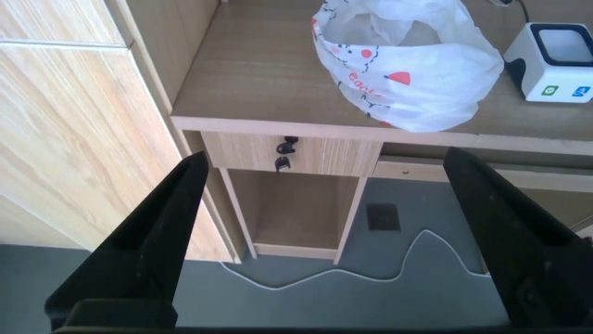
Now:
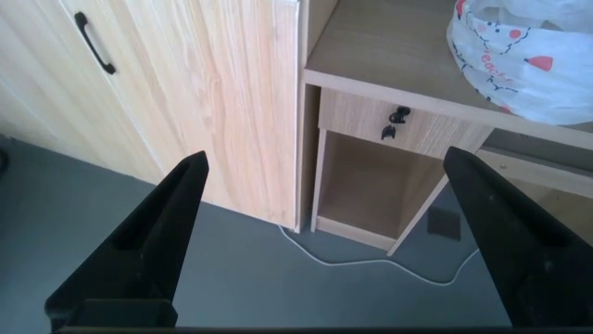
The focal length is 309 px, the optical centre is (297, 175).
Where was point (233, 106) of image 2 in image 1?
[111, 163]
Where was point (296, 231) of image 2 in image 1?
[238, 262]
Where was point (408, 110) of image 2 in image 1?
[295, 139]
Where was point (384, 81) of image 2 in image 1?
[260, 113]
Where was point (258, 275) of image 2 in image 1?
[203, 320]
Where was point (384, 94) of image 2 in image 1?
[262, 128]
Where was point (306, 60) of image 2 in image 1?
[171, 106]
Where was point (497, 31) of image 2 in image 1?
[349, 52]
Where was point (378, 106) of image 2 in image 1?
[264, 139]
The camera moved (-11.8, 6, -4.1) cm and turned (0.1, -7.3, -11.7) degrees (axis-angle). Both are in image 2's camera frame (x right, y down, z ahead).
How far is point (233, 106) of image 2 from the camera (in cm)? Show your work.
Same point in image 1: (111, 163)
Lens distortion: small
Corrected for the turn = (111, 163) rotated by (-0.1, 7.3, 11.7) degrees = (167, 133)
Disparity in x = 167 - 233 = -66 px
Pixels from centre = 167 - 297 = -130 px
Depth = (focal length × move right - pixels from centre × move ahead) / disparity = (309 × (-11.8) - (-130) × (-4.1)) / (-66) = (-3646.2 - 533) / (-66) = -4179.2 / (-66) = 63.3 cm
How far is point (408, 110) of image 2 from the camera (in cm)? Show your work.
Same point in image 1: (295, 139)
Lens distortion: small
Corrected for the turn = (295, 139) rotated by (-0.1, 7.3, 11.7) degrees = (342, 144)
Disparity in x = 342 - 408 = -66 px
Pixels from centre = 342 - 297 = 45 px
Depth = (focal length × move right - pixels from centre × move ahead) / disparity = (309 × (-11.8) - 45 × (-4.1)) / (-66) = (-3646.2 - (-184.5)) / (-66) = -3461.7 / (-66) = 52.4 cm
